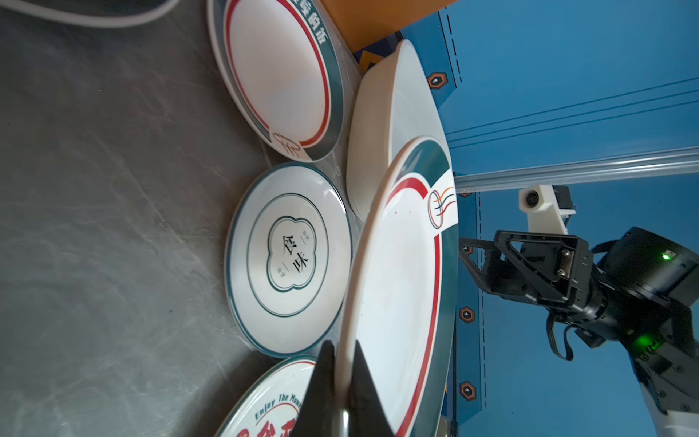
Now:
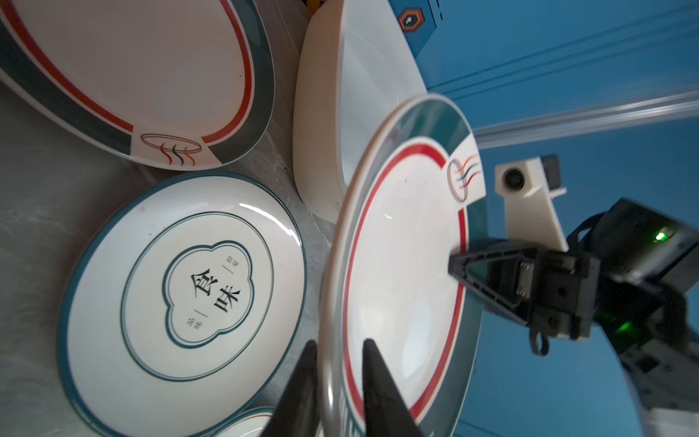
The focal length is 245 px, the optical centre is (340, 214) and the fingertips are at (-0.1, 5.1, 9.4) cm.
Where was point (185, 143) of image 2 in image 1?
[292, 143]
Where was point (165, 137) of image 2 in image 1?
[282, 137]
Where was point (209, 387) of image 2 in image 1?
[286, 326]
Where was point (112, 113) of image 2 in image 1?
[260, 115]
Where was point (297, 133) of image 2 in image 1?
[351, 152]
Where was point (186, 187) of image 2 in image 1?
[292, 171]
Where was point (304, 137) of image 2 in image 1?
[360, 153]
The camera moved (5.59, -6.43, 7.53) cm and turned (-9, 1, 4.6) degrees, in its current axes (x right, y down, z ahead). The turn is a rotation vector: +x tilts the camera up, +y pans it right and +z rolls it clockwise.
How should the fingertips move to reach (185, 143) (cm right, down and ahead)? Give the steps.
Match in image 1: (292, 143)
Lens distortion: small
Without the rotation = (292, 143) rotated by (9, -1, -4.6) degrees = (277, 103)
Parallax in x = 277 − 185 = 92 px
Pixels from centre = 277 − 340 = -63 px
Depth = (focal length × move right − pixels from centre × move ahead) / parallax = (245 × 5.59 − (-63) × 7.53) / 92 = (1369.55 − (-474.39)) / 92 = 1843.94 / 92 = 20.0 cm
Right of the camera ≈ -12.6 cm
Down from the camera ≈ -5.4 cm
Offset = (right, down, depth) − fingertips = (-12.6, -5.4, 20.0) − (-0.1, 5.1, 9.4) = (-12.5, -10.5, 10.6) cm
Between the fingers? no
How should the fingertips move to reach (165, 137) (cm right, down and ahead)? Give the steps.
Match in image 1: (282, 137)
Lens distortion: small
Without the rotation = (282, 137) rotated by (9, -1, -4.6) degrees = (266, 97)
Parallax in x = 266 − 165 = 101 px
Pixels from centre = 266 − 340 = -74 px
Depth = (focal length × move right − pixels from centre × move ahead) / parallax = (245 × 5.59 − (-74) × 7.53) / 101 = (1369.55 − (-557.22)) / 101 = 1926.77 / 101 = 19.1 cm
Right of the camera ≈ -13.6 cm
Down from the camera ≈ -5.6 cm
Offset = (right, down, depth) − fingertips = (-13.6, -5.6, 19.1) − (-0.1, 5.1, 9.4) = (-13.5, -10.7, 9.7) cm
Between the fingers? no
